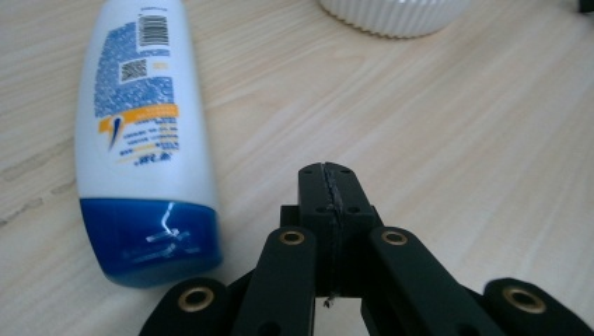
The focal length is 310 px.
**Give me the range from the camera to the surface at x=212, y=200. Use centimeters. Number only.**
13.1

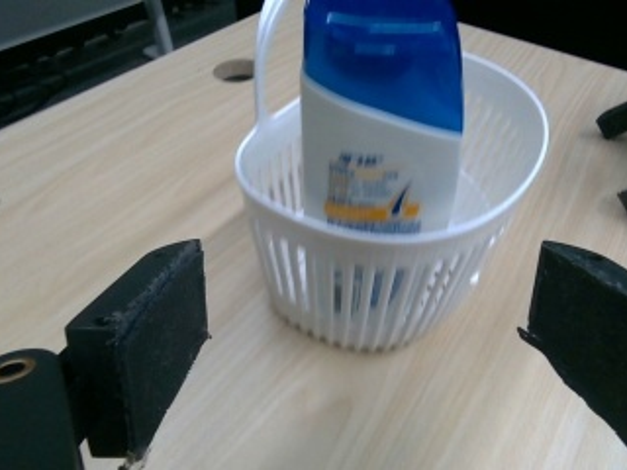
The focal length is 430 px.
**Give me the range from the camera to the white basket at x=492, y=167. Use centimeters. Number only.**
24.1

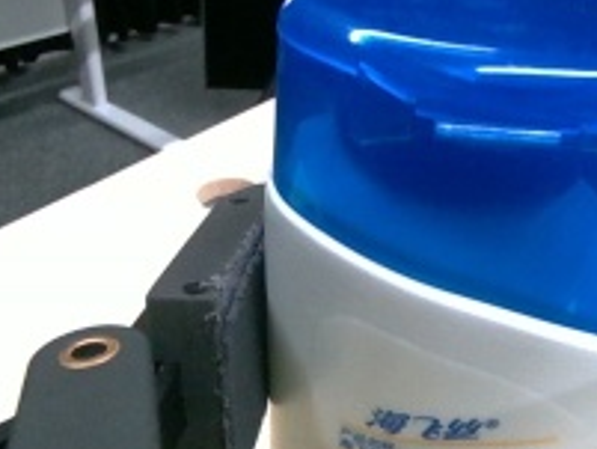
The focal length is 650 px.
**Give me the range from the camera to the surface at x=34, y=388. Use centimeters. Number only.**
6.5

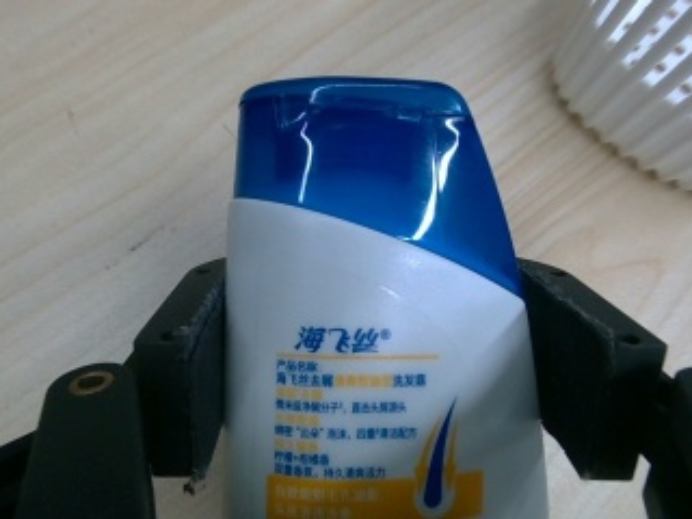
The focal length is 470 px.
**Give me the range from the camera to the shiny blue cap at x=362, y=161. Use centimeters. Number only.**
7.5

